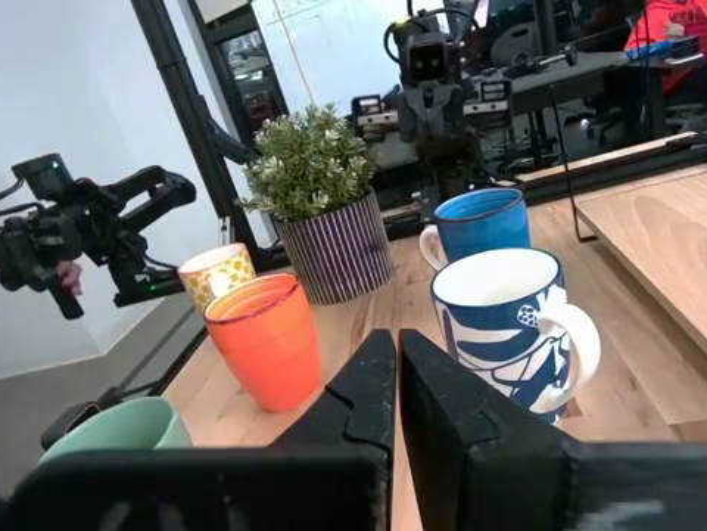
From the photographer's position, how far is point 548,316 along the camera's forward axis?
10.69 inches

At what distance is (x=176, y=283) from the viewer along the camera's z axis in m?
0.81

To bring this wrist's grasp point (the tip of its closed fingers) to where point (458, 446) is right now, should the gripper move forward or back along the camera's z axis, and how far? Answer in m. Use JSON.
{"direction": "back", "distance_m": 0.045}

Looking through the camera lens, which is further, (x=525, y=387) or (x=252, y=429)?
(x=252, y=429)

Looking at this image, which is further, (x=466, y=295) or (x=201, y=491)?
(x=466, y=295)

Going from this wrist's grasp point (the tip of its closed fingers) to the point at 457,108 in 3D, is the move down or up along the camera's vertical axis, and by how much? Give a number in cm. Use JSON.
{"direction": "up", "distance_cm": 19.3}

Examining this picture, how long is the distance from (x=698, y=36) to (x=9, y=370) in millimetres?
3947

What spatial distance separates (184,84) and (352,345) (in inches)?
18.63

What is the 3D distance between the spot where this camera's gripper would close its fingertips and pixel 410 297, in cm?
45.4

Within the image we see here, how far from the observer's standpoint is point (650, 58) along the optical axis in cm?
228.4

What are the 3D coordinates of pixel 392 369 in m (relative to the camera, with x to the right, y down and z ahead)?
(0.007, 0.018, 0.082)

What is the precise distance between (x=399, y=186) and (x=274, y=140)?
1.463 feet

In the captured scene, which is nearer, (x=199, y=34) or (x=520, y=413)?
(x=520, y=413)

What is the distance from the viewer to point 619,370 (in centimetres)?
34.5

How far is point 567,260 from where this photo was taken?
52.6cm

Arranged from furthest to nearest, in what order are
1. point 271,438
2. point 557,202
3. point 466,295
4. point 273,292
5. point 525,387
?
point 557,202 → point 273,292 → point 271,438 → point 466,295 → point 525,387

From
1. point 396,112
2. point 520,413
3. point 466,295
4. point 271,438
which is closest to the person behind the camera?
point 520,413

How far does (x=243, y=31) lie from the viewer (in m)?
2.94

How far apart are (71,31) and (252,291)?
278.5cm

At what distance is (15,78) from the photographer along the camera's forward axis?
2294 mm

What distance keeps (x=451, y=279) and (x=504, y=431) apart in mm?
278

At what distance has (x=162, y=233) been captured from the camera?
246.7 cm

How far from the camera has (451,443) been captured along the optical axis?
6.6 centimetres

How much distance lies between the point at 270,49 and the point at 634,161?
2.63 meters

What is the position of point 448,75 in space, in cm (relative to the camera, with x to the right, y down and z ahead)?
(10.9, -21.7, 54.8)

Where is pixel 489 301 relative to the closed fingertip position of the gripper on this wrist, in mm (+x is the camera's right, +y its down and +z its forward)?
(84, 6, 224)

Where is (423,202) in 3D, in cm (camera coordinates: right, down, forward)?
(11.9, -10.6, 81.5)
